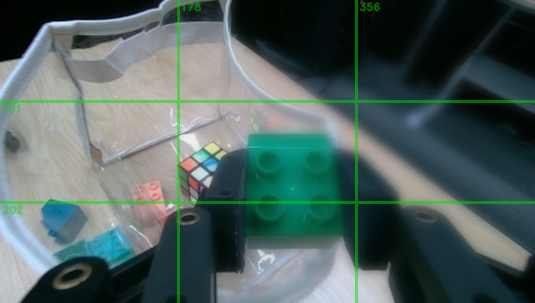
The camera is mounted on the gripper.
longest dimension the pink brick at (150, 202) approx. 5.3 cm
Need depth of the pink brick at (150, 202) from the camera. approx. 31.3 cm
